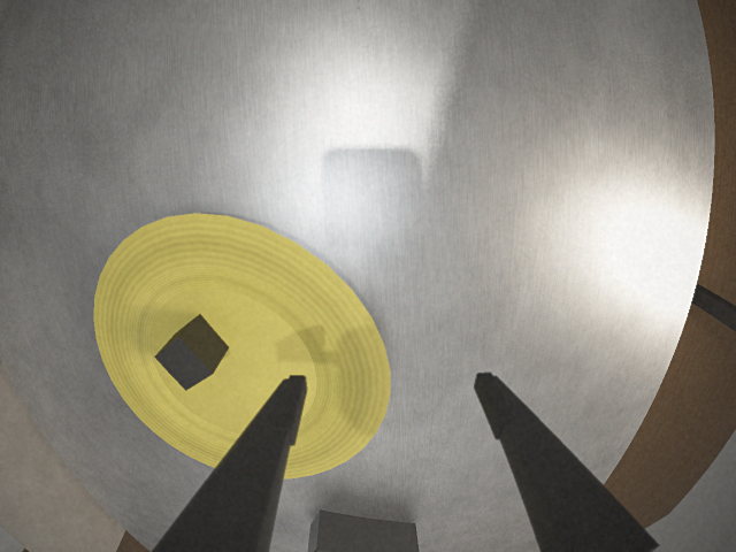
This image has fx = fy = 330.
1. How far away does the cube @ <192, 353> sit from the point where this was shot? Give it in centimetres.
Somewhere near 15.3 centimetres.
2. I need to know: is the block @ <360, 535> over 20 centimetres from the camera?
yes
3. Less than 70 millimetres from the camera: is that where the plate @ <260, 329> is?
no
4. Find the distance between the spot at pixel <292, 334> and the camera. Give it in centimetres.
Somewhere near 18.0 centimetres.
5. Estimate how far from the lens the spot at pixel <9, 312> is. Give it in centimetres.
18.0 centimetres from the camera.
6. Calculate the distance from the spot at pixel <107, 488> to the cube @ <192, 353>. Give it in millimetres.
About 382 millimetres apart.
